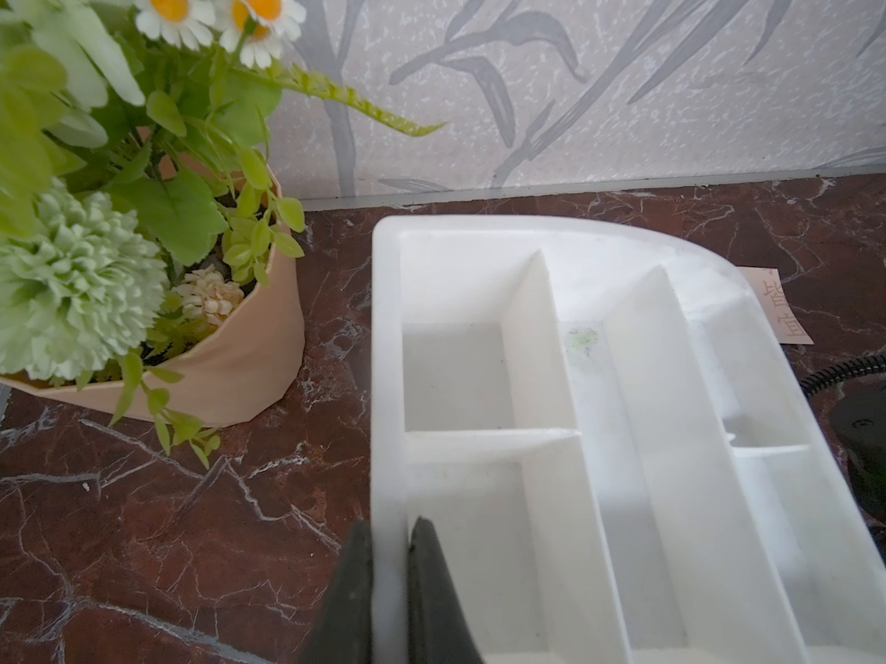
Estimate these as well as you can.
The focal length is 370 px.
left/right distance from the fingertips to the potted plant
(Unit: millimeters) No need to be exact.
96 to the left
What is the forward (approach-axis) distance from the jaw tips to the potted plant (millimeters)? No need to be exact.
54
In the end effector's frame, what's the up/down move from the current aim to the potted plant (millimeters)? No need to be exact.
64 up
